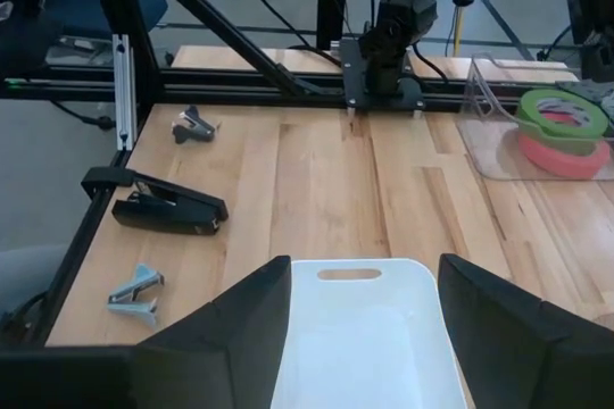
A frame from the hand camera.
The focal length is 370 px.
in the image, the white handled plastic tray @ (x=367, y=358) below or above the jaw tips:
below
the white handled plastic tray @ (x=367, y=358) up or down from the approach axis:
down
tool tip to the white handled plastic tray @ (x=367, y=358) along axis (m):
0.174
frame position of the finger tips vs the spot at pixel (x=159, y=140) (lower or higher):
lower
